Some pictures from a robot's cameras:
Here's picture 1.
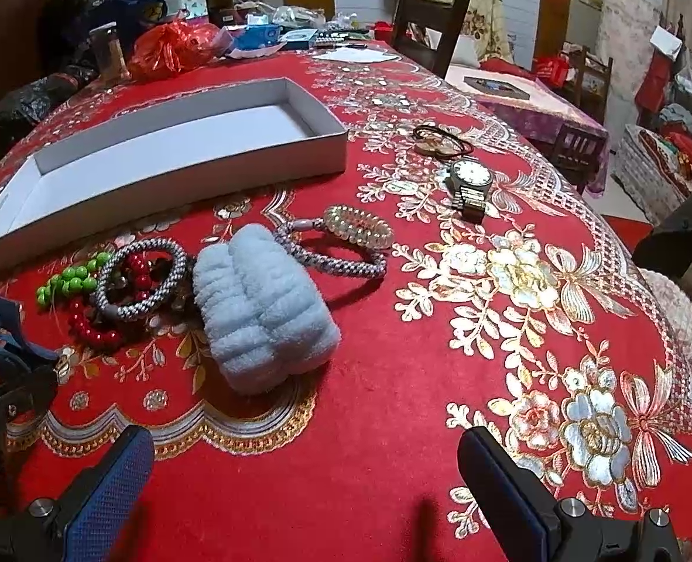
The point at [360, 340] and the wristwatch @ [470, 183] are 16.2 cm apart.
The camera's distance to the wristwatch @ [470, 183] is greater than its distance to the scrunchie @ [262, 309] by 12.3 cm.
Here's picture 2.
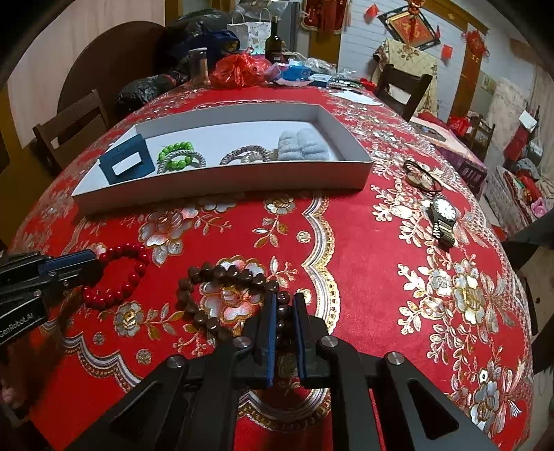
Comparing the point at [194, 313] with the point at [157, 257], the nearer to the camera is the point at [194, 313].
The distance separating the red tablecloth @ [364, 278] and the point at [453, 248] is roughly 12.0 cm.
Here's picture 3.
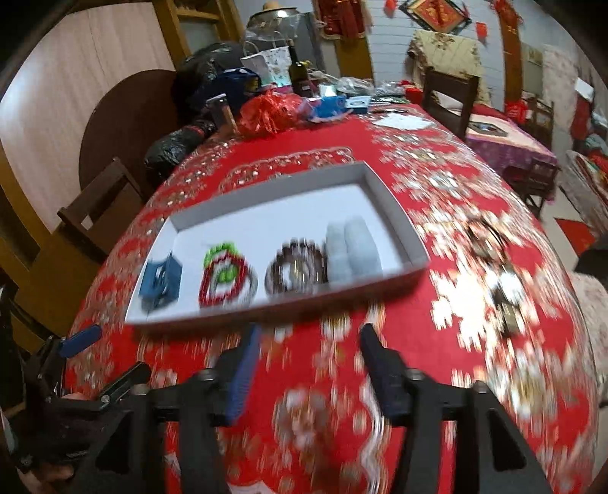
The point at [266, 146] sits 55.5 cm from the camera.
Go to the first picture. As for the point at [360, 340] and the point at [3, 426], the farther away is the point at [360, 340].
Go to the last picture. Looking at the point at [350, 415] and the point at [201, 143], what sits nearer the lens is the point at [350, 415].
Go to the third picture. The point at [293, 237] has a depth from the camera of 28.7 cm.
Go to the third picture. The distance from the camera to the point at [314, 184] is 34.1 cm.
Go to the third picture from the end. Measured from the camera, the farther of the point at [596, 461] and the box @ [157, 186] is the box @ [157, 186].
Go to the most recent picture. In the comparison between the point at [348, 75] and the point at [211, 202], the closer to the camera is the point at [211, 202].
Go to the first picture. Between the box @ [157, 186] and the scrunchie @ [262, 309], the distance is 15.7 cm.
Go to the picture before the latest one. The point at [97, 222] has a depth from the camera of 17.3 cm.
